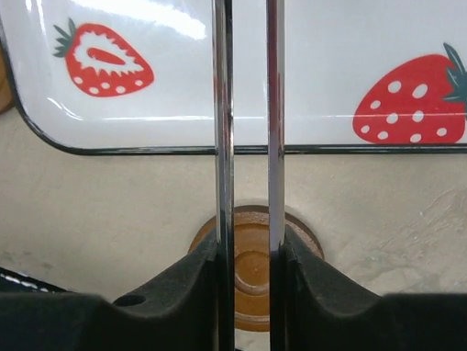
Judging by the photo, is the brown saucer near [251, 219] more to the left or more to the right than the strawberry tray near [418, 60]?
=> left
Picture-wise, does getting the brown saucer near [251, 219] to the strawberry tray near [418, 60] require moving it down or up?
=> up
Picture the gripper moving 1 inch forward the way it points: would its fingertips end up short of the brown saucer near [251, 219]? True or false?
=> true
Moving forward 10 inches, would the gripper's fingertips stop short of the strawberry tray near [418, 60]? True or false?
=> false
